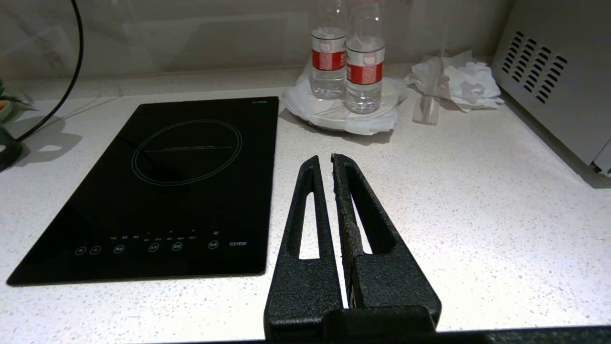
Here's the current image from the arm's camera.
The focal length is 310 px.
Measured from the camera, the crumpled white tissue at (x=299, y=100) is 57 centimeters away.
